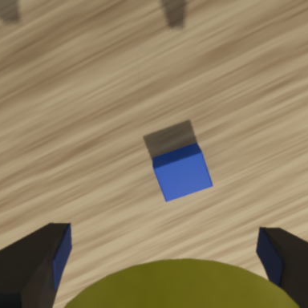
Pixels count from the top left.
**Which is at less depth: the point at (x=152, y=238) or the block @ (x=181, y=172)? Tell me briefly.**
The block @ (x=181, y=172) is in front.

**Which is at less depth: the point at (x=75, y=267) or the point at (x=152, y=71)? Tell me briefly.**
The point at (x=152, y=71) is in front.

**Which is at less depth: the point at (x=155, y=28) or the point at (x=292, y=231)? Tell me briefly.**
The point at (x=155, y=28) is in front.

**Say the depth of the point at (x=122, y=119). [centimetres] Tell me briefly.**
It's about 23.8 centimetres away.

